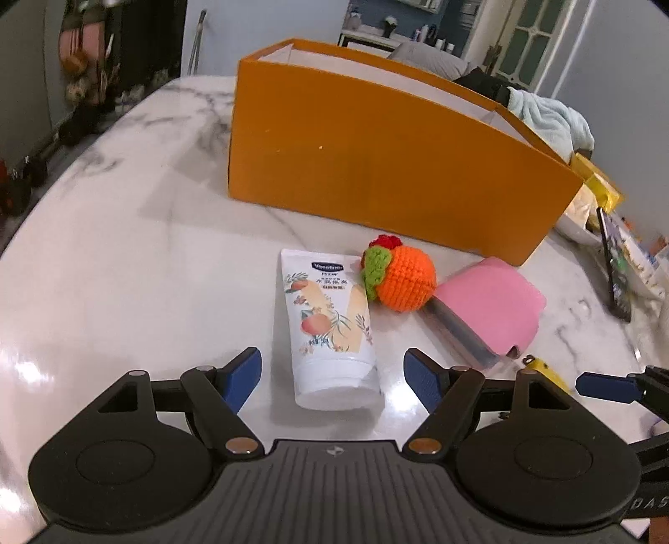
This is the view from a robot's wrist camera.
How far away from the viewer does pixel 255,204 sit? Round it. Reply in plain English.

Pixel 255,204 sits about 22 cm away.

I need to know which is nearer the camera, pixel 274,213 or pixel 223,326. Reply in plain English.

The closer one is pixel 223,326.

which is deeper pixel 476,236 or pixel 212,407
Reply in plain English.

Farther: pixel 476,236

